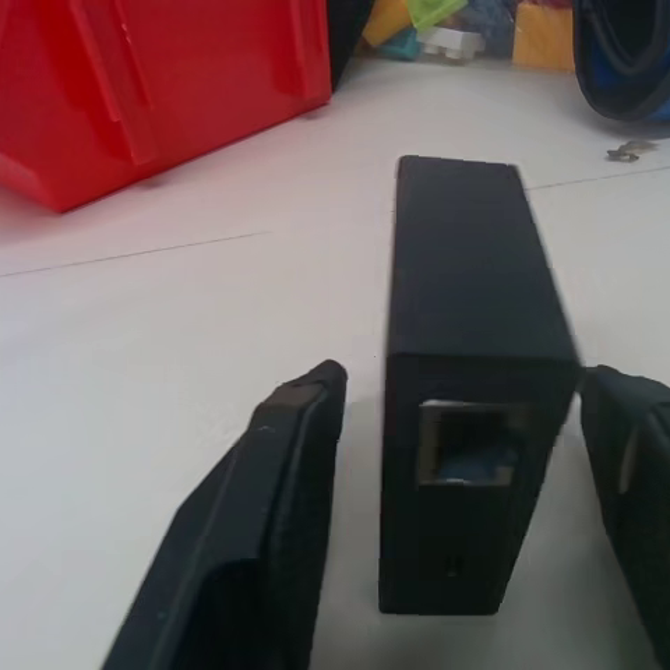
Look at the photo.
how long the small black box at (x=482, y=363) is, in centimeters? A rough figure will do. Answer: approx. 8 centimeters
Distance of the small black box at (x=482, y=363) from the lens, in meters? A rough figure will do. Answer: approx. 0.06 meters
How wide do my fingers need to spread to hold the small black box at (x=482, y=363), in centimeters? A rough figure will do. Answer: approx. 2 centimeters
